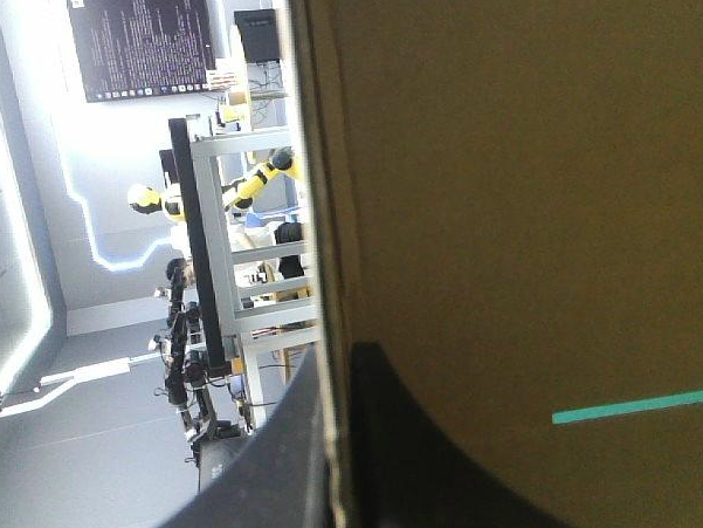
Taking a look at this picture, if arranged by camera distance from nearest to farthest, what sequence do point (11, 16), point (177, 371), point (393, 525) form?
1. point (393, 525)
2. point (177, 371)
3. point (11, 16)

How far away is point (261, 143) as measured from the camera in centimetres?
200.9

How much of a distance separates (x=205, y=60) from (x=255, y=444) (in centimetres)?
532.0

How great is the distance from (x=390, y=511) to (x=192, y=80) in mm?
5338

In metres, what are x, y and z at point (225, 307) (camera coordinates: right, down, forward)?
(-0.446, 0.153, 2.044)

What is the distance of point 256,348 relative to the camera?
7.179 ft

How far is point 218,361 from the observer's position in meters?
2.085

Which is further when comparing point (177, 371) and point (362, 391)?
point (177, 371)

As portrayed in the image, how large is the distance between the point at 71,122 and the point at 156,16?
45.02 inches

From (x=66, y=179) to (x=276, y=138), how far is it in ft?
12.097

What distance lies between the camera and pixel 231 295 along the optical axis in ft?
6.674

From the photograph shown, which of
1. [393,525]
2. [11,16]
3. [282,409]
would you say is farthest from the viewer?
[11,16]

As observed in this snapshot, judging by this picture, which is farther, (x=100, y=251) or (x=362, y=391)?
(x=100, y=251)

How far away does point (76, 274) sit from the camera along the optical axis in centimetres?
521.0

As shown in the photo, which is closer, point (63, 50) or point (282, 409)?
point (282, 409)

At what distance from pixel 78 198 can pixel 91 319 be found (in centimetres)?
111.9

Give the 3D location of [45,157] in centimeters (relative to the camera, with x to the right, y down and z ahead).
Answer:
(-261.6, -91.2, 488.3)

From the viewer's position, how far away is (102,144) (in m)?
4.946

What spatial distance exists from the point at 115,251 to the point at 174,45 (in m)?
1.900

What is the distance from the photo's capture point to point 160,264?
533.1cm

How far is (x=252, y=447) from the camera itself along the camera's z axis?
8.2 centimetres

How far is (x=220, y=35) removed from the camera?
4899mm

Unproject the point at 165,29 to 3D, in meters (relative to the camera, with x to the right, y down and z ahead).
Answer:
(-1.571, -1.981, 4.796)
